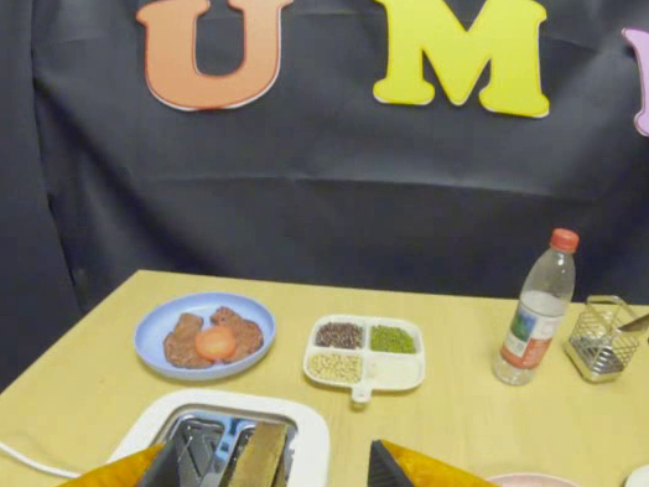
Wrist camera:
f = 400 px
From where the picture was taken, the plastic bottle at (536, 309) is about 42.4 cm away.
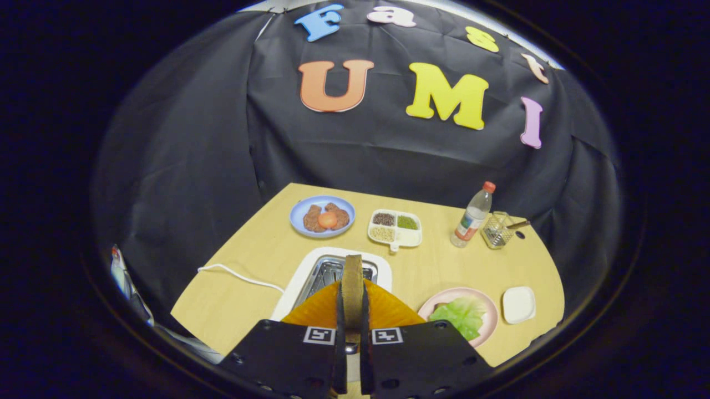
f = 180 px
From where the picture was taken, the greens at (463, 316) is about 23.9 cm away.
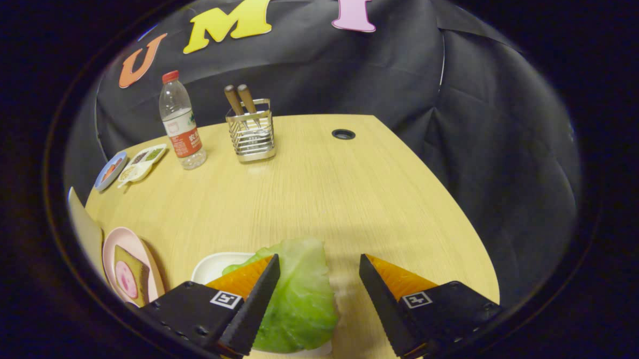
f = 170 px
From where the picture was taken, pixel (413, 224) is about 22.0 cm away.
